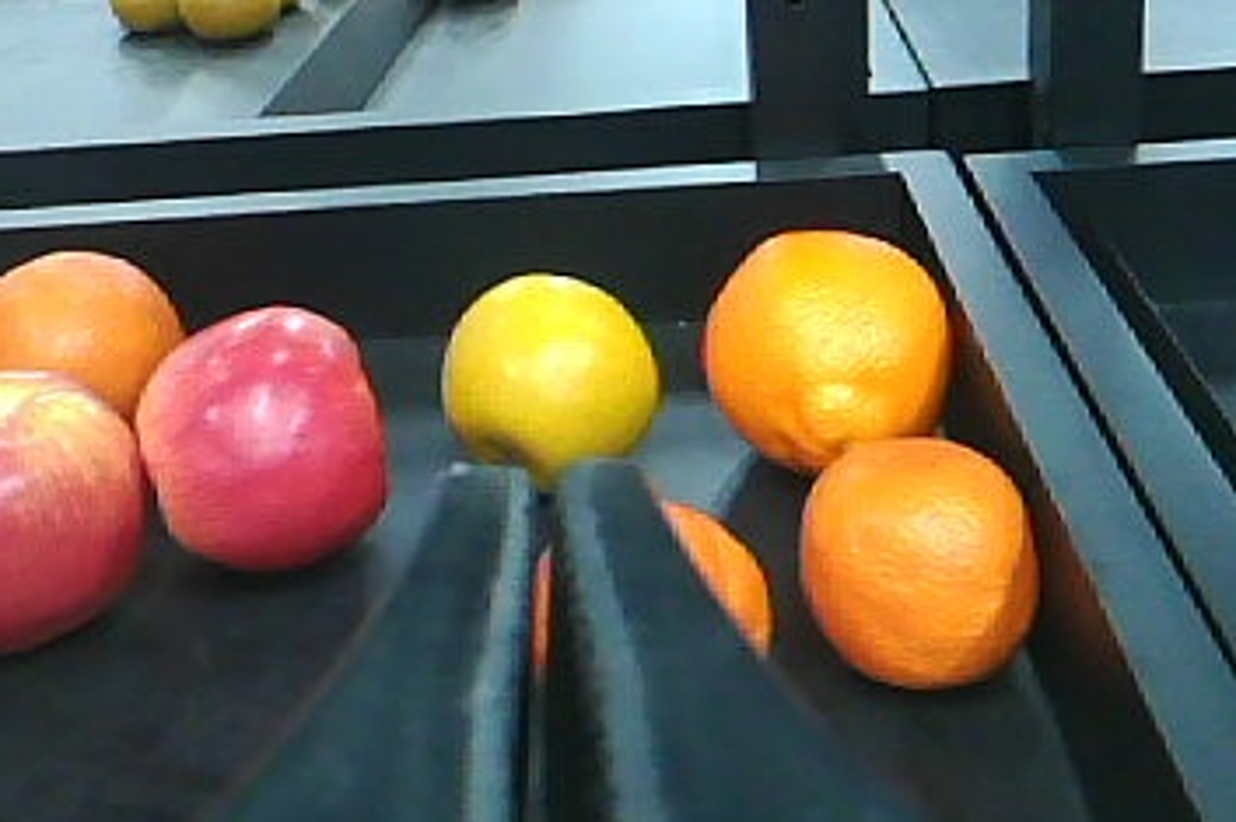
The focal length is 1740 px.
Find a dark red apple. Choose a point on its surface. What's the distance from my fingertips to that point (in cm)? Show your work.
Where the fingertips would meet: at (541, 590), depth ~ 12.0 cm
Dark red apple: at (5, 498), depth ~ 57.1 cm
Ahead = object depth - fingertip depth = 57.1 - 12.0 = 45.1 cm
Right of the fingertips ~ -17.5 cm
Down from the fingertips ~ 8.2 cm
Distance = sqrt(ahead**2 + right**2 + down**2) = sqrt(45.1**2 + (-17.5)**2 + 8.2**2) = 49.1 cm
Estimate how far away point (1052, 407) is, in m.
0.574
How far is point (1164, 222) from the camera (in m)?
0.773
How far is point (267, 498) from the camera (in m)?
0.595
